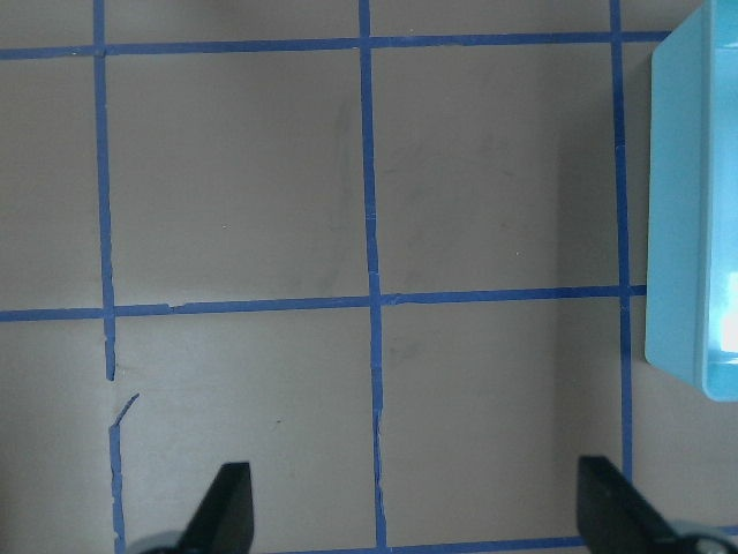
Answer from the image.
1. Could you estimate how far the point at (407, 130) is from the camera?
0.495 m
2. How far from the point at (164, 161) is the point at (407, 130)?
0.225 m
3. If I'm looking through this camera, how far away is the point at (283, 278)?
0.495 m
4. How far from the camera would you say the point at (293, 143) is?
0.491 m
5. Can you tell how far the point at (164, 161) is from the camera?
0.488 m
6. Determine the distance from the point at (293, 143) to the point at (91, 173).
0.186 m
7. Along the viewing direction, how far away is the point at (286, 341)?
0.496 m
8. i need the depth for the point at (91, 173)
0.485 m
